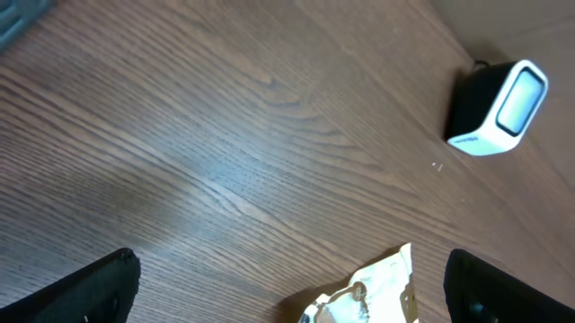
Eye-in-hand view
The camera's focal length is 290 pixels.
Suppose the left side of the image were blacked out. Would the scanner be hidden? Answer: No
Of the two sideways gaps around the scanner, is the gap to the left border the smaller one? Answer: No
